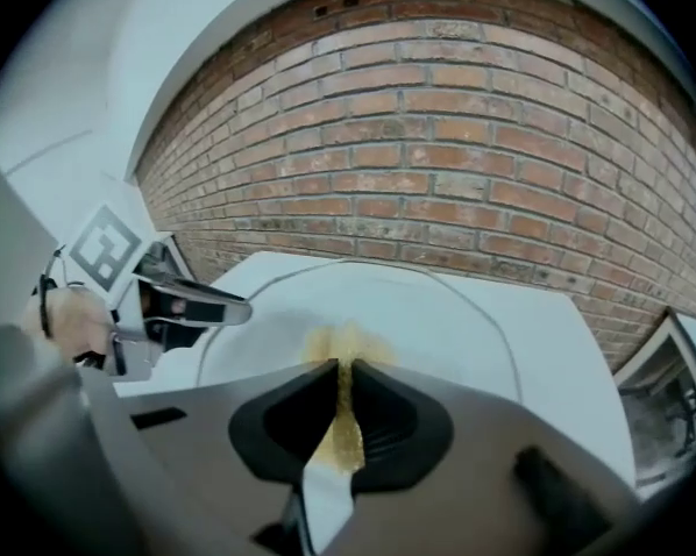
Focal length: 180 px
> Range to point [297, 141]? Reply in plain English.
Seen from the camera, point [297, 141] lies at a depth of 38.5 cm.
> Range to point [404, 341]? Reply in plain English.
Seen from the camera, point [404, 341] lies at a depth of 24.1 cm.
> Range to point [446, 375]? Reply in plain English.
Seen from the camera, point [446, 375] lies at a depth of 19.6 cm.
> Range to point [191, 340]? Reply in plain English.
Seen from the camera, point [191, 340] lies at a depth of 15.9 cm.
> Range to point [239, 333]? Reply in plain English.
Seen from the camera, point [239, 333] lies at a depth of 26.6 cm.
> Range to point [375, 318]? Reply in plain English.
Seen from the camera, point [375, 318] lies at a depth of 27.7 cm.
